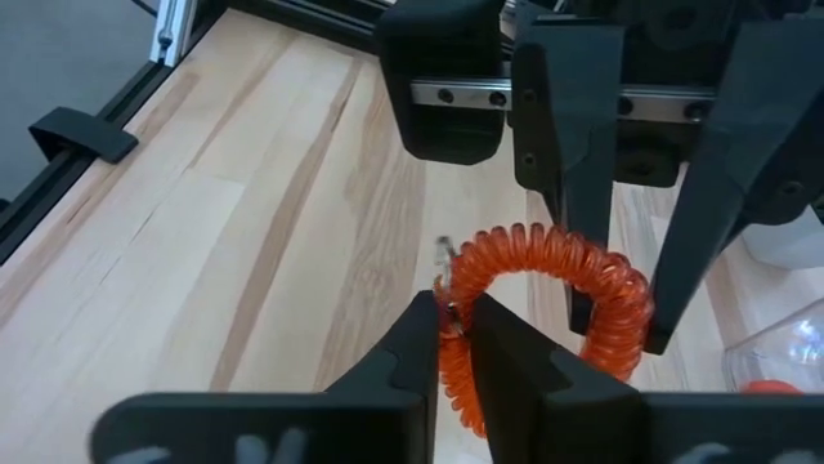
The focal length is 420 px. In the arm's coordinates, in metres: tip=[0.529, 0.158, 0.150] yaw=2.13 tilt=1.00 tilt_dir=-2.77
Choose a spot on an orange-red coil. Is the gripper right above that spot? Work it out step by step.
Orange-red coil: pixel (550, 251)
Where the gripper would land: (454, 306)
Error right in the image ≈ 0.013 m
Error up in the image ≈ 0.001 m
Image right, in the arm's axes = (cos(yaw), sin(yaw)) = (cos(2.13), sin(2.13)) = (-0.531, 0.848)
Image up, in the arm's axes = (-sin(yaw), cos(yaw)) = (-0.848, -0.531)
Move = error right · image right + error up · image up = 0.013 · (-0.531, 0.848) + 0.001 · (-0.848, -0.531) = (-0.008, 0.010) m
New position = tip + move = (0.529, 0.158) + (-0.008, 0.010) = (0.521, 0.168) m
Distance to move = √((-0.008)² + 0.010²) = 0.013 m
Lined up (within 0.02 m)? 0.013 < 0.02, so yes
